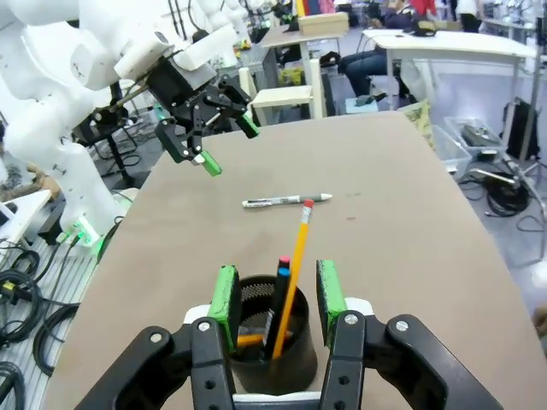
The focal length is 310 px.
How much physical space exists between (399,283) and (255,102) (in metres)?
1.320

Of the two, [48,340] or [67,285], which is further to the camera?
[67,285]

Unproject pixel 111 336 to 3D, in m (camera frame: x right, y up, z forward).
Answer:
(-0.208, -0.159, 0.336)

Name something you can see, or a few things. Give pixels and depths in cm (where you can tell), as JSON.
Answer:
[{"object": "holder", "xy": [257, 299], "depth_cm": 26.6}, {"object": "pencil", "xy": [297, 257]}]

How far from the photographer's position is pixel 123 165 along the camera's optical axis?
7.425 feet

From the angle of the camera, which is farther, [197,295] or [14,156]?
[14,156]

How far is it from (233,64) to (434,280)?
2003 millimetres

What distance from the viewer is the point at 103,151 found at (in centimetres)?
281.6

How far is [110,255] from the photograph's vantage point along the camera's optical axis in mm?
459

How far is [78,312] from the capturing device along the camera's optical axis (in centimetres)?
37.2

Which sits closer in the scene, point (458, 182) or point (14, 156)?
point (14, 156)

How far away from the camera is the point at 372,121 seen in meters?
0.650

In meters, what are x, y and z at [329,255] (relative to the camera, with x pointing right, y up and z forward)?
(0.069, -0.055, 0.384)

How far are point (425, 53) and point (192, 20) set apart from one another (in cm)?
165.0

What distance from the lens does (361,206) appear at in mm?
443

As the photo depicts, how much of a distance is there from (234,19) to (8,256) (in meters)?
2.406

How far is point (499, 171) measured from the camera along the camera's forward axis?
63.32 inches

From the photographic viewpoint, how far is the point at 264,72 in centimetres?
196.8
